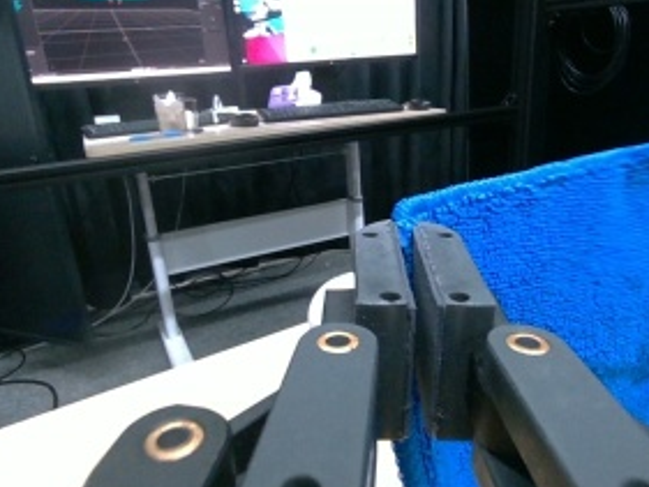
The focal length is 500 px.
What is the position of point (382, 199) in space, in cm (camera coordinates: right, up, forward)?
(28.9, 21.8, 247.9)

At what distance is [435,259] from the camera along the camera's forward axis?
9.2cm

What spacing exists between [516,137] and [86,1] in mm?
1277

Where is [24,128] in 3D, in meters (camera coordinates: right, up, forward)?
(-0.782, 0.302, 1.346)

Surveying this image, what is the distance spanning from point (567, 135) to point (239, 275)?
142.7 cm

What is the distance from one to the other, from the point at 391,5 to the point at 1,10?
1110 mm

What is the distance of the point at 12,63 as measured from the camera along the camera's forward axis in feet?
4.219

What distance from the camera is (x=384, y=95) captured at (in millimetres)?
2309

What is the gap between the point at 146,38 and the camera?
147.3 centimetres

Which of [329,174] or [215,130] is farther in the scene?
[329,174]

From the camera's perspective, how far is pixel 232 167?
2.059m

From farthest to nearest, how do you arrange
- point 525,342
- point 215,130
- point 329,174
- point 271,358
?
point 329,174 > point 215,130 > point 271,358 > point 525,342

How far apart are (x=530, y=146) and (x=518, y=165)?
0.217 feet

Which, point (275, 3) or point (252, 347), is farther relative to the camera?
point (275, 3)

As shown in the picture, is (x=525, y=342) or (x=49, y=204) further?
(x=49, y=204)

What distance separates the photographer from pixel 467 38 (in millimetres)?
1393

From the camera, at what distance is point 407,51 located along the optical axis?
171.3 cm

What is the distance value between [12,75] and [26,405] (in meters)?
0.927

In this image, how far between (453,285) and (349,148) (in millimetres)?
1783

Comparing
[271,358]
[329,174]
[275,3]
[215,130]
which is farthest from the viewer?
[329,174]

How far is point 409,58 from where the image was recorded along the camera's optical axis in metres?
1.736

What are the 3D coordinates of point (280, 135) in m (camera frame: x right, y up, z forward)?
(-0.103, 0.259, 1.200)

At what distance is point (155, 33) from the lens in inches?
58.37
